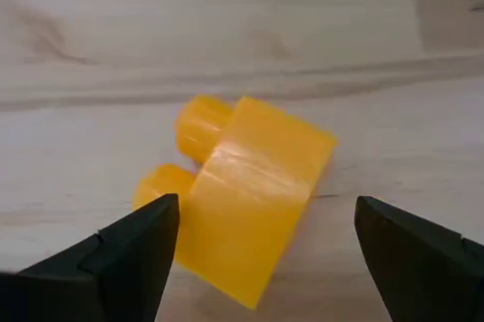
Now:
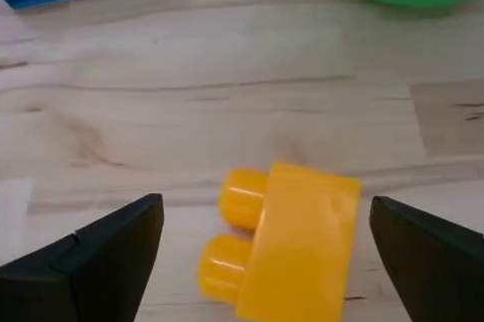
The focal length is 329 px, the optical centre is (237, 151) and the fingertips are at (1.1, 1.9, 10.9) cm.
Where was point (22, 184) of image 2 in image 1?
out of view
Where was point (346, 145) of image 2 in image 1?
[333, 40]
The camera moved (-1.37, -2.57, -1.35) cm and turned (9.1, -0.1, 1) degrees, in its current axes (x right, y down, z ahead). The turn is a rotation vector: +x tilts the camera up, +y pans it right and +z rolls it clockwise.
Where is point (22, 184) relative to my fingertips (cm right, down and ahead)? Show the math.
Match in image 1: out of view, so can't triangulate
Estimated depth ≈ 18.5 cm
Right of the camera = (x - centre x) * depth / focal length = (22 - 237) * 18.5 / 329 = -12.1 cm
Down from the camera = (y - centre y) * depth / focal length = (184 - 151) * 18.5 / 329 = 1.9 cm
From the fingertips = (right, down, depth) - fingertips = (-12.1, 1.9, 18.5) - (1.1, 1.9, 10.9) = (-13.2, 0.0, 7.6) cm
Would the fingertips close on that exact spot? no
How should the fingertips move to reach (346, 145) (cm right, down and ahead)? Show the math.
Match in image 1: (333, 40)
Lens distortion: small
Corrected for the turn = (333, 40) rotated by (-9.1, 0.1, -1) degrees = (328, 94)
Parallax in y = 94 - 145 = -51 px
Pixels from centre = 94 - 151 = -57 px
Depth = (focal length * move down - pixels from centre * move ahead) / parallax = (329 * (-2.57) - (-57) * (-1.35)) / (-51) = (-845.53 - 76.95) / (-51) = -922.48 / (-51) = 18.1 cm
Right of the camera = (x - centre x) * depth / focal length = (346 - 237) * 18.1 / 329 = 6.0 cm
Down from the camera = (y - centre y) * depth / focal length = (145 - 151) * 18.1 / 329 = -0.3 cm
From the fingertips = (right, down, depth) - fingertips = (6.0, -0.3, 18.1) - (1.1, 1.9, 10.9) = (4.9, -2.2, 7.2) cm
Would the fingertips close on that exact spot? no
